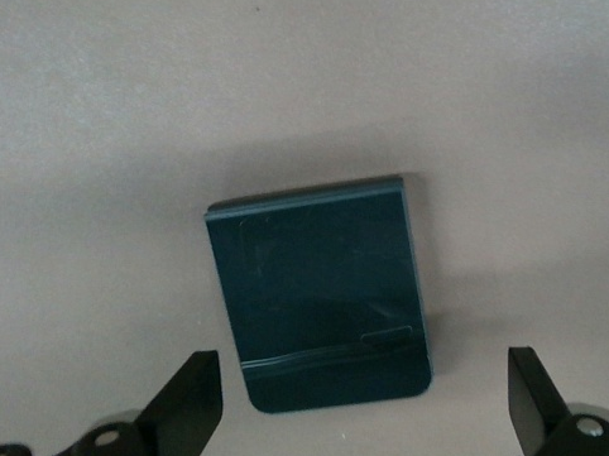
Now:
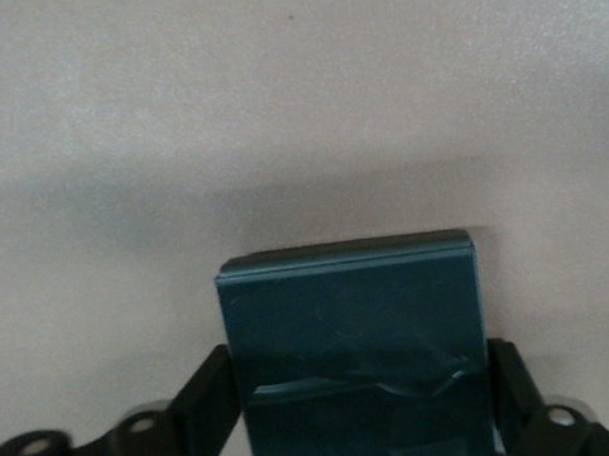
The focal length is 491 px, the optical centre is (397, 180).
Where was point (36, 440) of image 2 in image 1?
on the gripper
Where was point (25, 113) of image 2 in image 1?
[46, 89]
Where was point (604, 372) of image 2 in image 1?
[514, 288]
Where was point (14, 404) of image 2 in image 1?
[45, 326]
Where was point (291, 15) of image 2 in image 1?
[257, 7]
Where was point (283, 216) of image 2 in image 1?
[256, 168]
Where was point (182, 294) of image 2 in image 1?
[177, 234]
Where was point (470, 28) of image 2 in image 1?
[399, 16]
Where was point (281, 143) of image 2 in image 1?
[252, 110]
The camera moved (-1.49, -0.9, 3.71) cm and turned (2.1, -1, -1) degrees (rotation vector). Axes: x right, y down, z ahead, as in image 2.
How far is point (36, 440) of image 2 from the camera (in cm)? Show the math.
In image 1: it moves with the camera, so can't triangulate
Depth by eye ≈ 10.1 cm
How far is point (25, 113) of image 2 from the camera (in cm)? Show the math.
In image 1: (46, 89)
Lens distortion: small
Corrected for the turn = (46, 89) rotated by (-2.1, 1, 1) degrees = (62, 103)
Disparity in x = 62 - 25 = 37 px
Pixels from centre = 62 - 397 = -335 px
Depth = (focal length × move right - pixels from centre × move ahead) / disparity = (491 × (-1.49) - (-335) × 3.71) / 37 = (-731.59 - (-1242.85)) / 37 = 511.26 / 37 = 13.8 cm
